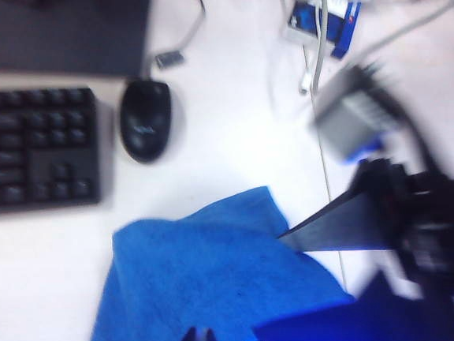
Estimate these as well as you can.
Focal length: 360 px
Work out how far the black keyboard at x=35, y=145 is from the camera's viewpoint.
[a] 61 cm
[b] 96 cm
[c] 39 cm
[c] 39 cm
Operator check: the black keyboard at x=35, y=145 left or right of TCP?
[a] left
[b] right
[a] left
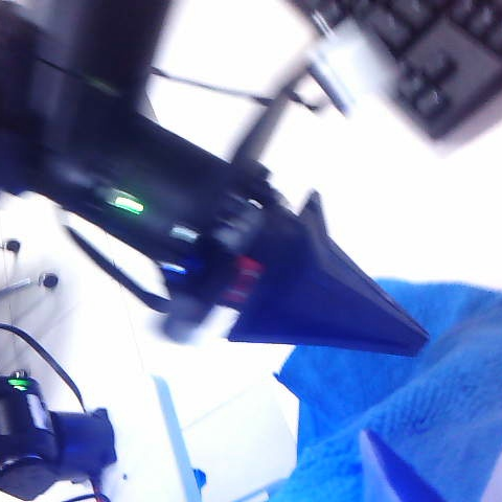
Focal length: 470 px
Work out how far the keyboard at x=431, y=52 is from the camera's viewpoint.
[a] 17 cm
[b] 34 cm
[b] 34 cm
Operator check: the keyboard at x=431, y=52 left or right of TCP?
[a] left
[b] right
[b] right
